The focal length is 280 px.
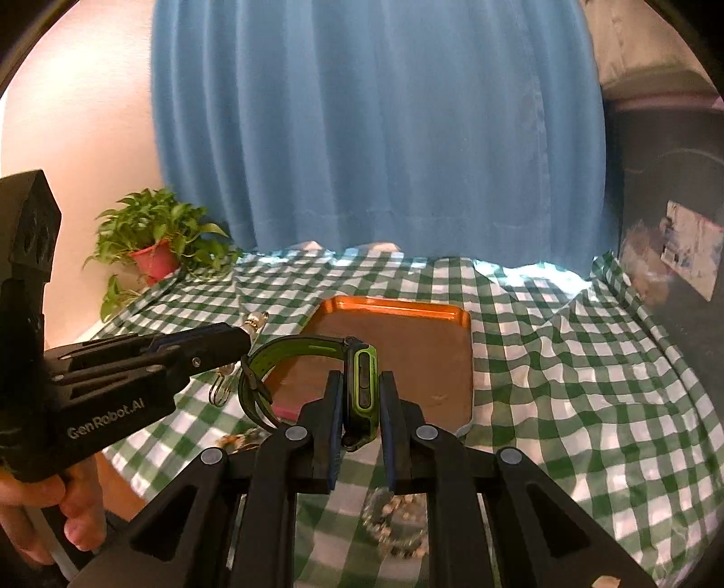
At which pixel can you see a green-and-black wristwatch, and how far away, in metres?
[362,389], 0.100 metres

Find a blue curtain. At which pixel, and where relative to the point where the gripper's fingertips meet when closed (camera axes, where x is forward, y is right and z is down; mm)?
(375, 136), offset (413, 32, -422)

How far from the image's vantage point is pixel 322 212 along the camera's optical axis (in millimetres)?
648

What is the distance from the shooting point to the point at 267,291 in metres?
0.580

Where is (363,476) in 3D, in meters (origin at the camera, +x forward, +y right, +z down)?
(0.227, 0.003, 0.160)

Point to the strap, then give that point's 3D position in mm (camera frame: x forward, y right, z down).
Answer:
[289, 350], at (143, -38, 23)

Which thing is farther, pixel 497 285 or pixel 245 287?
pixel 245 287

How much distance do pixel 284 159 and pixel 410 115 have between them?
0.343 metres

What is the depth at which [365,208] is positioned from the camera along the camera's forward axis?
0.645m

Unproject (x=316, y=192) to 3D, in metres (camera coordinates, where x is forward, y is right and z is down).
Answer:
(0.630, -0.107, -0.280)

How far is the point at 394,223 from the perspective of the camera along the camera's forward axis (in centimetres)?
64.0

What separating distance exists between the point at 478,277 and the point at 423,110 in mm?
352

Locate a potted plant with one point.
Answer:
[153, 244]

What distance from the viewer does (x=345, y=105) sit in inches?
19.80

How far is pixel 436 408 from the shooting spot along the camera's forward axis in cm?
28.8

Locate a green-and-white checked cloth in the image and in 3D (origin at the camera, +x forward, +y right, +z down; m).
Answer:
[565, 362], at (0.304, 0.284, 0.077)

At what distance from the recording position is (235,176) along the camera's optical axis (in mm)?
642

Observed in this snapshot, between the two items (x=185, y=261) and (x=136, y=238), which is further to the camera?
(x=185, y=261)

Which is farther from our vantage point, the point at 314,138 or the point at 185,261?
the point at 185,261

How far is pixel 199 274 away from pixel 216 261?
0.270 feet

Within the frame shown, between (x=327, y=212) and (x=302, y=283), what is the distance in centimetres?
18.9

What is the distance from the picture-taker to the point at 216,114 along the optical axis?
20.99 inches

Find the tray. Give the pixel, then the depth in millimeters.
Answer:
(393, 307), 468 millimeters
